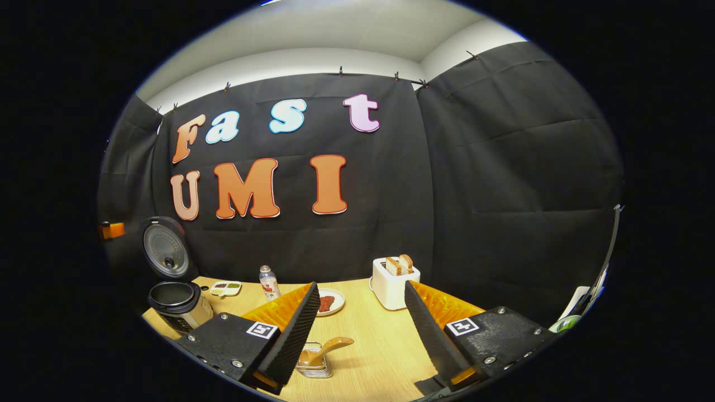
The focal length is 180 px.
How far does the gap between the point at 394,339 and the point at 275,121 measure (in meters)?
1.127

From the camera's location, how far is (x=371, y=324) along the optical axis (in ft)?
1.471

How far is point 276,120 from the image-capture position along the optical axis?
2.484 feet

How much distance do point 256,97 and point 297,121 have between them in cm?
35.8

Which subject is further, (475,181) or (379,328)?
(475,181)

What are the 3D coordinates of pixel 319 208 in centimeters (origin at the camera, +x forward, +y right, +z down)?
(82.6, -19.0, 1.4)

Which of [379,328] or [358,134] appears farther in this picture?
[358,134]

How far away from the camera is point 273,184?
0.774 metres

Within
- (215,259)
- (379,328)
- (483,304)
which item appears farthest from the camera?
(215,259)

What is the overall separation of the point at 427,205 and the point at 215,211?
1141 millimetres

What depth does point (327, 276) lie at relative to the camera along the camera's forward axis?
850 mm

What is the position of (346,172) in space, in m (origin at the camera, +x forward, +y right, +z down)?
(0.842, -0.065, -0.183)

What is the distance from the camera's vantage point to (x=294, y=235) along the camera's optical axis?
2.656 ft

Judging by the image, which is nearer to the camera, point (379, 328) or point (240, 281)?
point (379, 328)

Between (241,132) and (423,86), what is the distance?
3.806 feet

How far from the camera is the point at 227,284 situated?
657 millimetres

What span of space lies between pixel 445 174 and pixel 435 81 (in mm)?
700

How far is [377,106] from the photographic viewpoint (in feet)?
2.826

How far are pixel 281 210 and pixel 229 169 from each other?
1.242 feet

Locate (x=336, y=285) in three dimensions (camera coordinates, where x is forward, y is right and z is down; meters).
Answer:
(0.768, -0.112, 0.425)

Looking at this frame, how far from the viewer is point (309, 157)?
804mm

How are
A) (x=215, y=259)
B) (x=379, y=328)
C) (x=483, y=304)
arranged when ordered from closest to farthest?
(x=379, y=328)
(x=483, y=304)
(x=215, y=259)
